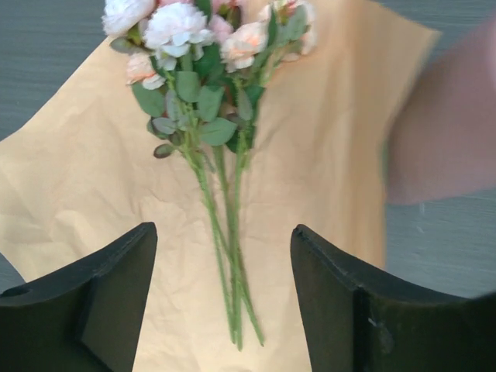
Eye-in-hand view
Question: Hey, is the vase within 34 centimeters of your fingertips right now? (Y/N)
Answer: Y

